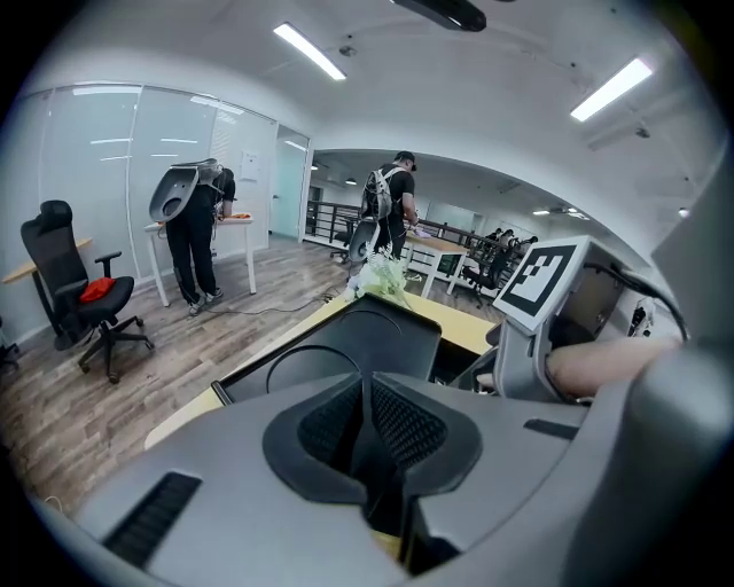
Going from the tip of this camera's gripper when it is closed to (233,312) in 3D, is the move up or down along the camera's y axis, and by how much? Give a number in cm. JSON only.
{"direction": "down", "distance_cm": 11.6}

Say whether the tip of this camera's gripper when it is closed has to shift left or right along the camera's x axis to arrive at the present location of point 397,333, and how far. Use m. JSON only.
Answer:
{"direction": "right", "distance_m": 0.029}

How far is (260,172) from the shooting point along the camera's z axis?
2.217 metres

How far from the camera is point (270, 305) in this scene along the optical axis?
4.771 ft

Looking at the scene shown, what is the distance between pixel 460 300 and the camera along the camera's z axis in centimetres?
227.5

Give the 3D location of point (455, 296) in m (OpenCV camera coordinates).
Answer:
(1.314, 0.057, 2.394)

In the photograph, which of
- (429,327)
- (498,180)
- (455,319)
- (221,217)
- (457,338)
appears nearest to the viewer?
(429,327)

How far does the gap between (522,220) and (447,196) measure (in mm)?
2377

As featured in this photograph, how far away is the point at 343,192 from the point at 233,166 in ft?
10.494

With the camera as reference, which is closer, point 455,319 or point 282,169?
point 455,319

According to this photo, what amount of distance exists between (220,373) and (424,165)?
5864 millimetres

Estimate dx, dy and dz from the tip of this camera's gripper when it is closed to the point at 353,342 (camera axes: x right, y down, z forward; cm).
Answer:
(-2.1, -0.1, 7.0)

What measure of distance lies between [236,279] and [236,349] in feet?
3.754

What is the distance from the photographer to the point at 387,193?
4.470ft

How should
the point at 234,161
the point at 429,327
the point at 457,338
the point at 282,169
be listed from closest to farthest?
1. the point at 429,327
2. the point at 457,338
3. the point at 234,161
4. the point at 282,169

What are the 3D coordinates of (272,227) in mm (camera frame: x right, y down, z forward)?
(-2297, -1589, 3805)

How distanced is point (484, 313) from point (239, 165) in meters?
4.029

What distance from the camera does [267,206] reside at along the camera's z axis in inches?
104.01

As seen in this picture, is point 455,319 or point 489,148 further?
point 489,148

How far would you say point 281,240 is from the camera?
3.588m

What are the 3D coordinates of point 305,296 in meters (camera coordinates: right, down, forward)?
(-0.618, 0.039, 1.710)

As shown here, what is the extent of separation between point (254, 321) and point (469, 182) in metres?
5.749

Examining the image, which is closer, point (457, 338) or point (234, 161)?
point (457, 338)

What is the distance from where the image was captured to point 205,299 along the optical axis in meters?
1.256

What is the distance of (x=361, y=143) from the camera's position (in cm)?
259.8

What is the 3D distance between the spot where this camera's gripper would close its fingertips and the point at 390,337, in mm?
88

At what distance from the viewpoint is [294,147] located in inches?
108.96
